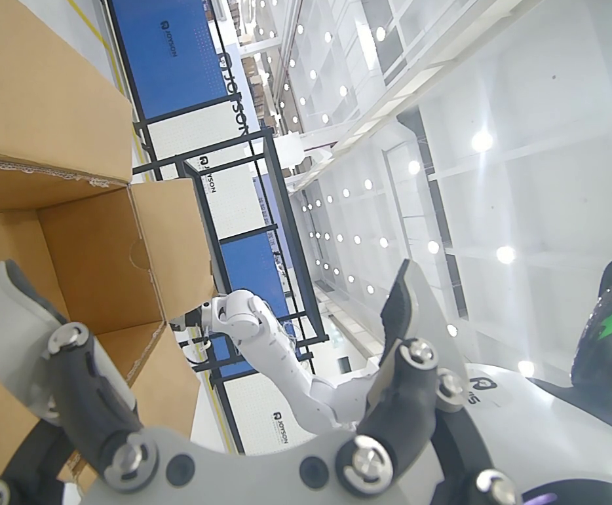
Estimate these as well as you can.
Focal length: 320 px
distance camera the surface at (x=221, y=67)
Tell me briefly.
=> That's 297 cm.
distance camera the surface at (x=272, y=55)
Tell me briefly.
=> That's 610 cm.
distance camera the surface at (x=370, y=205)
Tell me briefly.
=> That's 678 cm.
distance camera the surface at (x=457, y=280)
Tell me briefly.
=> That's 588 cm.
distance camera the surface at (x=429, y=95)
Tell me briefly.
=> That's 529 cm.
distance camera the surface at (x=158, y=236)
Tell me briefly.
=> That's 47 cm.
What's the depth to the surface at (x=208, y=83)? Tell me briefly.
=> Somewhere near 296 cm.
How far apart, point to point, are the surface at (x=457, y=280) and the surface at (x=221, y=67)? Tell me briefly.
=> Somewhere around 504 cm.
